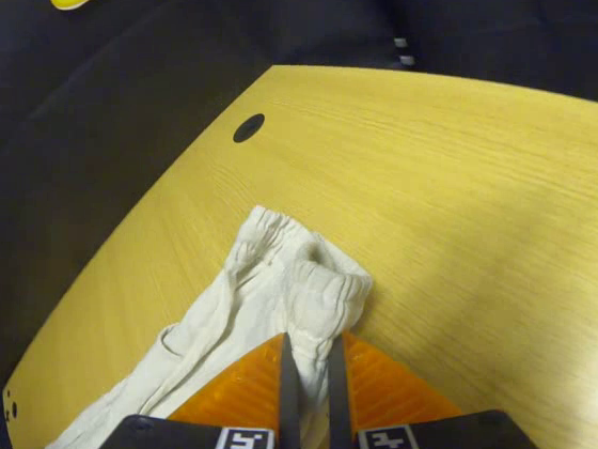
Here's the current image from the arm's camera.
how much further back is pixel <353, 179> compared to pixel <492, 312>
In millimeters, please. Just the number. 115
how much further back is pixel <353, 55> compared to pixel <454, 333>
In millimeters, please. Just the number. 378
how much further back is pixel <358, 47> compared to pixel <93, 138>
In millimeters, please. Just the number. 105
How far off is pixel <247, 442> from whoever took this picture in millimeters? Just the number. 66
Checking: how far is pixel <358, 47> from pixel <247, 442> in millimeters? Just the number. 622
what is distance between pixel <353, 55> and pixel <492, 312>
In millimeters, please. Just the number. 546
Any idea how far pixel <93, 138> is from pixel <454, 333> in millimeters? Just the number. 498
